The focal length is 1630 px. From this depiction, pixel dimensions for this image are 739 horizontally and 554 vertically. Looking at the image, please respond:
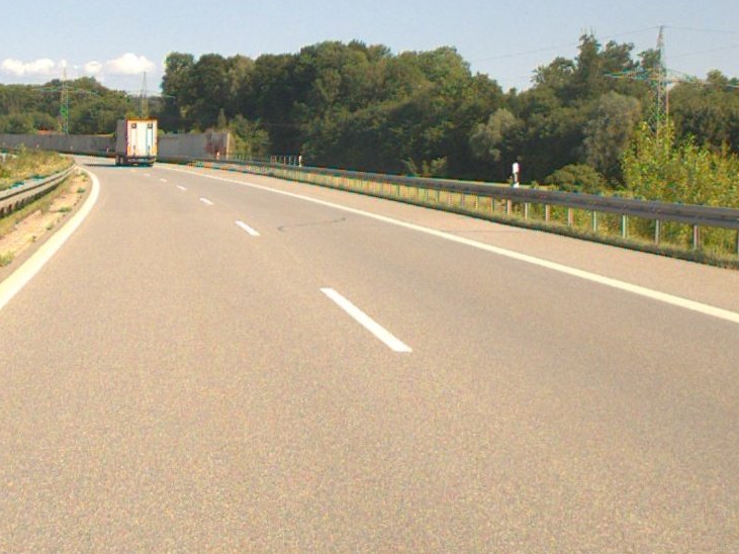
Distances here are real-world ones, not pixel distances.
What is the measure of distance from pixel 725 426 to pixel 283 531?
3.59m

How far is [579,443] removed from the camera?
890 cm

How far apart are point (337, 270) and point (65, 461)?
43.3ft

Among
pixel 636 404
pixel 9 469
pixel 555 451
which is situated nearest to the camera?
pixel 9 469

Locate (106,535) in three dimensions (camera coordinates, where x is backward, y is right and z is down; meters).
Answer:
(-6.51, -1.05, 0.98)

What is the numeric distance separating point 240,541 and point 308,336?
713cm

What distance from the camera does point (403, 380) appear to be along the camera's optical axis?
1108 cm

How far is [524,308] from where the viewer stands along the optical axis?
645 inches

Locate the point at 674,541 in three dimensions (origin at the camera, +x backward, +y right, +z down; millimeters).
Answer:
(-6753, 1207, 997)

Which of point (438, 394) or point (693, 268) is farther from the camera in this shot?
point (693, 268)

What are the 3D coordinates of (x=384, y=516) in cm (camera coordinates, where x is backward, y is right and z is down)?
(-694, 6, 95)

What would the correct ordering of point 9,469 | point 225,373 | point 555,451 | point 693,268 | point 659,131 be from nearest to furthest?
point 9,469
point 555,451
point 225,373
point 693,268
point 659,131

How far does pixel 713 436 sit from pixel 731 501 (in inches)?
64.0

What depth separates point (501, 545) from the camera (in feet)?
21.5

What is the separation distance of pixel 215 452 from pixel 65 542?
205 centimetres

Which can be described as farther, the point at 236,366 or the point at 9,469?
the point at 236,366

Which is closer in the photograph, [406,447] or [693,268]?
[406,447]

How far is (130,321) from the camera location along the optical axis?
1456 cm

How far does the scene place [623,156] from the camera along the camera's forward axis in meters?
41.7

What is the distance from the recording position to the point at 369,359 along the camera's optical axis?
12173 mm

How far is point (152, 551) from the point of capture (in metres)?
6.23

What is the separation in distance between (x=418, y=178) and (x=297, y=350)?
40.8 metres

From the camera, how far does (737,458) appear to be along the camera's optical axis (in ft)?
27.8
